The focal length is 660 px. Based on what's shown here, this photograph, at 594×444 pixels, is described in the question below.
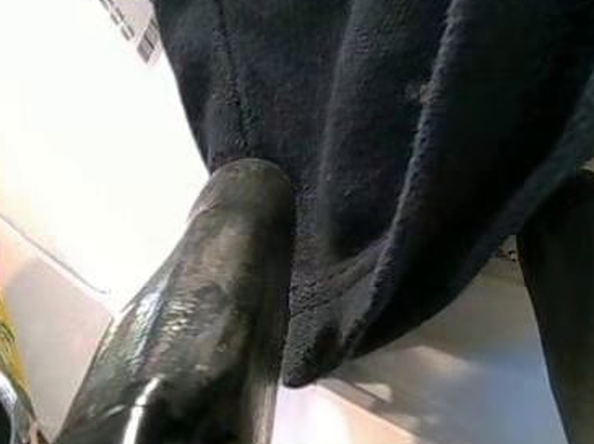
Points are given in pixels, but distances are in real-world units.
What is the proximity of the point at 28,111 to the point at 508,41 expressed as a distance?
0.169m

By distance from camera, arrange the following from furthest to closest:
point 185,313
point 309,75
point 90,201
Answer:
1. point 90,201
2. point 309,75
3. point 185,313

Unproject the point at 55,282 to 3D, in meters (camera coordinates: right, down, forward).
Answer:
(-0.073, 0.018, 0.198)

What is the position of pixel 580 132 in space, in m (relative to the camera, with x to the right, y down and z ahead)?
(0.032, -0.010, 0.070)

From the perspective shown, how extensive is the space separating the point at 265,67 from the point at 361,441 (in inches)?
2.78

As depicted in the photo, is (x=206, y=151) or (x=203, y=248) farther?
(x=206, y=151)

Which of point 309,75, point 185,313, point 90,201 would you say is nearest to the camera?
point 185,313

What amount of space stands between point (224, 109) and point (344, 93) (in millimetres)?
31

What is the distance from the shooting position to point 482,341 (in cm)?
10.9

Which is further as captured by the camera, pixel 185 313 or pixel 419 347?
pixel 419 347

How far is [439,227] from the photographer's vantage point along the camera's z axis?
0.262 ft

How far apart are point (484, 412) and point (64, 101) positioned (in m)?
0.147

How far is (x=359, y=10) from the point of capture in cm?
8.9

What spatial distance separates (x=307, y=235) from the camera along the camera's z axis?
0.108 meters

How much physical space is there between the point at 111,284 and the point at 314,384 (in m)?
0.076

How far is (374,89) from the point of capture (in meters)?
0.087

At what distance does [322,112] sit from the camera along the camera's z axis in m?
0.108

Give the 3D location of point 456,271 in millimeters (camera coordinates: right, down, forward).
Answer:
(21, 7, 85)

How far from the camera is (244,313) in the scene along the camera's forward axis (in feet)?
0.203

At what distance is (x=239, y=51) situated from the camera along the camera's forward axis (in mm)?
115

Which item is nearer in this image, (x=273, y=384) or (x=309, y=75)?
(x=273, y=384)

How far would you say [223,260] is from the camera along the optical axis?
2.61 inches
